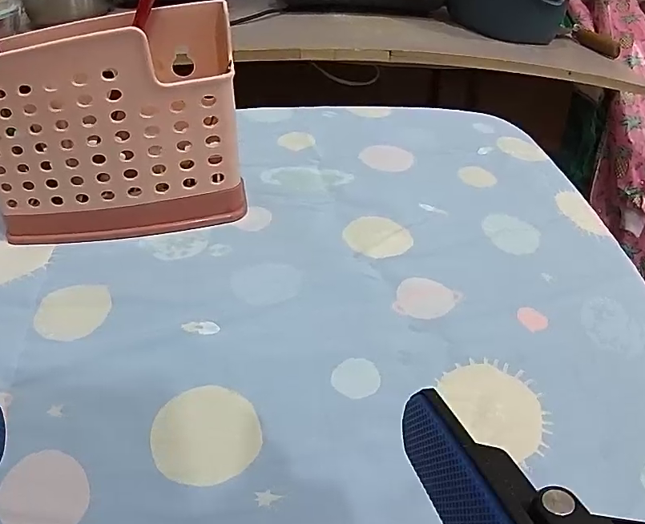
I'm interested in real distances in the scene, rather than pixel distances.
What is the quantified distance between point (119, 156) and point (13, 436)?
18.5 centimetres

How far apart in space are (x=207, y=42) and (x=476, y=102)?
22.73 inches

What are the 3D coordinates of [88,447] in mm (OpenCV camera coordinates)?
(-106, 89, 203)

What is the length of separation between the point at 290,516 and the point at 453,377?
11.0 centimetres

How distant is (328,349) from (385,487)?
8.3 cm

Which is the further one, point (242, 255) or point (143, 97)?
point (242, 255)

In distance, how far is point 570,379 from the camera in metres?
0.248

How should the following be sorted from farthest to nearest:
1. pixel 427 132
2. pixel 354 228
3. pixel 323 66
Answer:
pixel 323 66, pixel 427 132, pixel 354 228

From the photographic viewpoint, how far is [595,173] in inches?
33.05

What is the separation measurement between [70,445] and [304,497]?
11.3cm

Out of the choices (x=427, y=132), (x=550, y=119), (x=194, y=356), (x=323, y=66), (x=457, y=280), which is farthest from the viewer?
(x=550, y=119)

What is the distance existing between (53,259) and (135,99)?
0.125m

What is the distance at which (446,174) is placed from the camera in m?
0.407

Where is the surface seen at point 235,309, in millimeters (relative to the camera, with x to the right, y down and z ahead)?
(-49, 27, 279)

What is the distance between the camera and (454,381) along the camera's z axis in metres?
0.247

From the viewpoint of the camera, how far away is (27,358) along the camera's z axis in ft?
0.780

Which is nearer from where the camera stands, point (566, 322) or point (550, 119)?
point (566, 322)

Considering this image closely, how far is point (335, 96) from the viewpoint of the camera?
0.715 m

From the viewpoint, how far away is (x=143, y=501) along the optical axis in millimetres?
187

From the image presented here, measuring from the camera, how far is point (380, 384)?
0.244 metres

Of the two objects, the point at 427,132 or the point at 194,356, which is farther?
the point at 427,132

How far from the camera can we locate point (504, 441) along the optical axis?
8.66 inches

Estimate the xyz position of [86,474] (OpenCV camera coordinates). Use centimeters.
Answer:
(-10.2, 9.8, 19.2)
